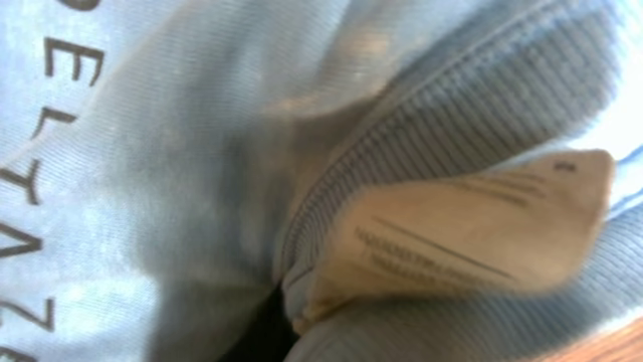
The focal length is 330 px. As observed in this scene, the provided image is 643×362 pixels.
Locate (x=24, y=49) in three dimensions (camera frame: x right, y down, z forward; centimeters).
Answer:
(-6.4, -2.8, 7.0)

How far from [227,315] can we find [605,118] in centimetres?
9.9

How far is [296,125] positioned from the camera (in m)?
0.08

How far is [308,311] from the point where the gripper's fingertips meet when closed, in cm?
2.2

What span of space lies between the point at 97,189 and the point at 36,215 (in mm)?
15

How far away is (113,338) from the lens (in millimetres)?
84

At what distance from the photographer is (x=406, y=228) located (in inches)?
2.66

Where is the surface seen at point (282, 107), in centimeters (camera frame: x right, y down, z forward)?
(-0.9, -1.8, 7.8)

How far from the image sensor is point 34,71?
0.07 meters

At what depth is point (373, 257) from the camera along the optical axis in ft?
0.23

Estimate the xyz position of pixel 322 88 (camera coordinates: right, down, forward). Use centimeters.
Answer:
(0.0, -2.2, 7.6)

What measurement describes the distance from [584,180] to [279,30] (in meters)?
0.07

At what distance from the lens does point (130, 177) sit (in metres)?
0.08

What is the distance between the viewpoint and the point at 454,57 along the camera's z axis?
70 mm

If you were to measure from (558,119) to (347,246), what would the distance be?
0.169 ft

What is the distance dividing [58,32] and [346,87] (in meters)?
0.06

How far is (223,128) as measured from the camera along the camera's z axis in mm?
79

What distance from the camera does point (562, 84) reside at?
0.07 m

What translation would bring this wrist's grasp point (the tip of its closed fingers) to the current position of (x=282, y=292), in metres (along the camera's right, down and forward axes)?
(-0.009, -0.006, -0.012)

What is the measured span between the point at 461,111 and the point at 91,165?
85mm

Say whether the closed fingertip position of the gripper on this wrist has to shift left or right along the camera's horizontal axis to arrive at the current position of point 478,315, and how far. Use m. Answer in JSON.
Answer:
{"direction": "right", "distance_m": 0.032}
